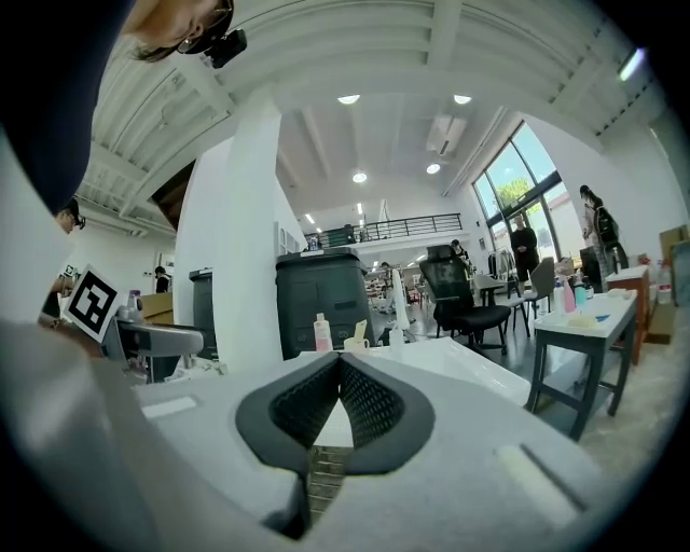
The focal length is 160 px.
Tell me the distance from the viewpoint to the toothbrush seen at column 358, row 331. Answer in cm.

57 cm

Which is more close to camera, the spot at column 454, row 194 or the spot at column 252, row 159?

the spot at column 252, row 159

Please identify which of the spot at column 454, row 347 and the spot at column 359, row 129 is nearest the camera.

the spot at column 454, row 347

